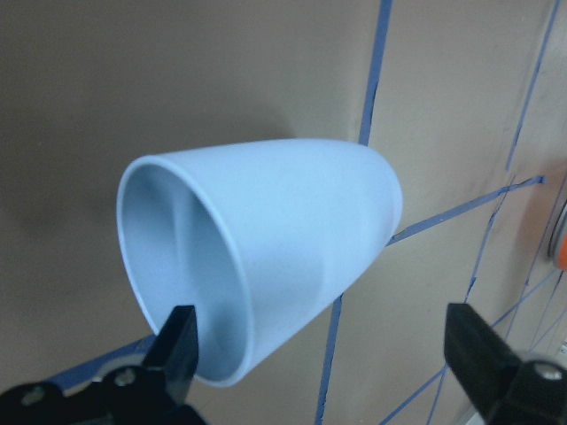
In terms of distance to the camera, which is greater: the spot at column 552, row 152 or the spot at column 215, row 293? spot at column 552, row 152
Give the depth of the spot at column 293, row 189 relative to the camera. In m, please. Just the number. 0.138
Looking from the camera, how much further away is the spot at column 266, row 384 than the spot at column 224, row 336? In m, please. Just the number. 0.105
Check if the spot at column 229, row 40 is closer to camera than the spot at column 243, row 197. Write 1 for yes and 0 for no. 0
